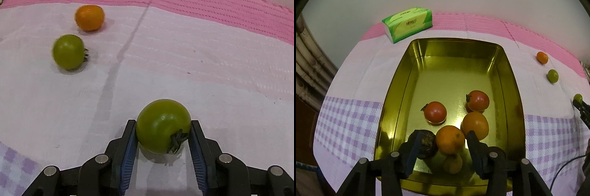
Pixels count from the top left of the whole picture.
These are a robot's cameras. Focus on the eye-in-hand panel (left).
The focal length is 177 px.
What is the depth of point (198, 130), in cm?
10.3
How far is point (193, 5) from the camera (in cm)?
28.3
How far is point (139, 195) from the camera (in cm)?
10.3
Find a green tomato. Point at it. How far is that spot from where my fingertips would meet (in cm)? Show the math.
Where the fingertips would meet: at (164, 128), depth ≈ 12.9 cm
Green tomato: at (161, 124), depth ≈ 10.1 cm
Forward = object depth − fingertip depth = 10.1 − 12.9 = -2.8 cm
Right of the fingertips ≈ -0.2 cm
Down from the fingertips ≈ -1.0 cm
Straight-line distance = √(forward² + right² + down²) = √((-2.8)² + (-0.2)² + (-1.0)²) = 3.0 cm
